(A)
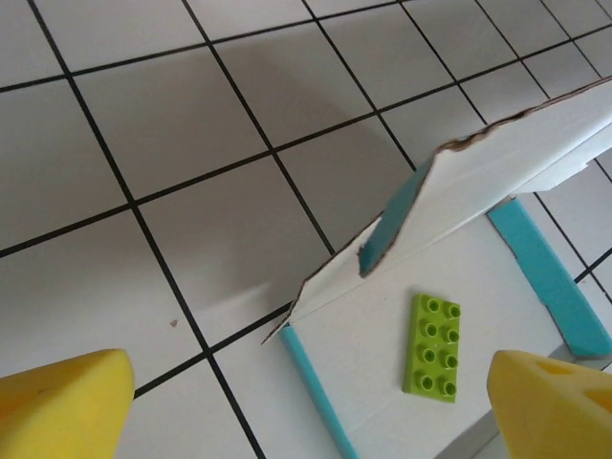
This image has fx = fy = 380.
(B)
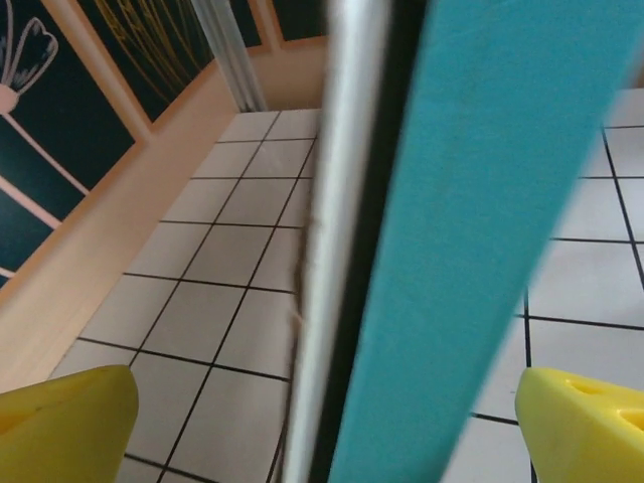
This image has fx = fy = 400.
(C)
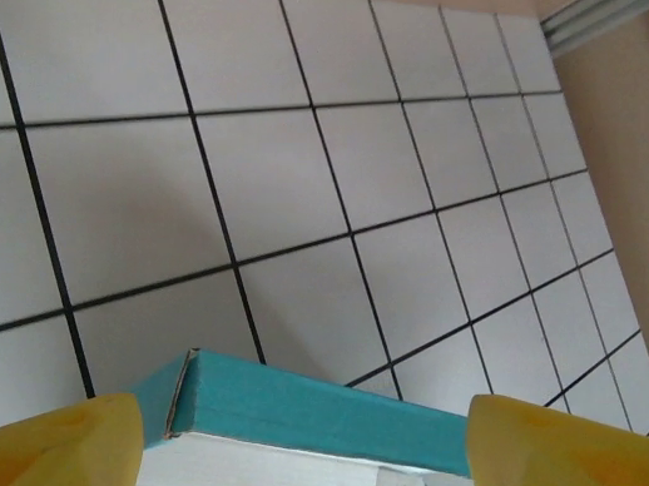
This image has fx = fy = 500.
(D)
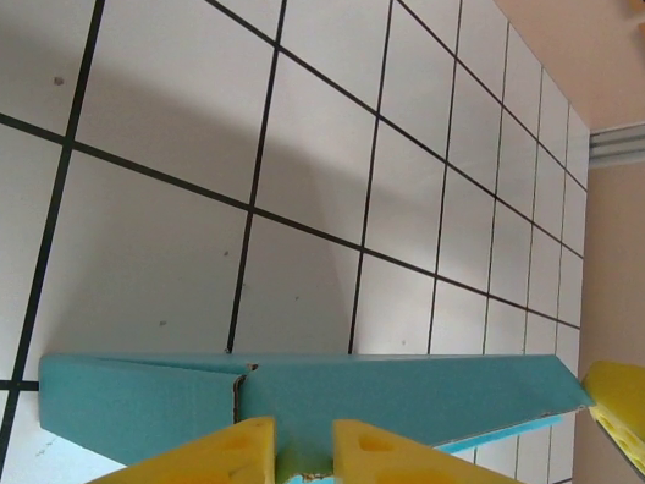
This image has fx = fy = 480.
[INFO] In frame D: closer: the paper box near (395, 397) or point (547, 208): The paper box near (395, 397).
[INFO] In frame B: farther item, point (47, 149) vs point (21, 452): Point (47, 149).
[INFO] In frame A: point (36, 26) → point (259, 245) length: 21cm.
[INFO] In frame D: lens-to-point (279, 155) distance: 29cm.
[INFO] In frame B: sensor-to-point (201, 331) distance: 45cm.
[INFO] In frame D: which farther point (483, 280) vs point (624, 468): Point (624, 468).
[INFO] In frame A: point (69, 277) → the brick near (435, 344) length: 22cm.
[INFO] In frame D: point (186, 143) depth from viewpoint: 24cm.
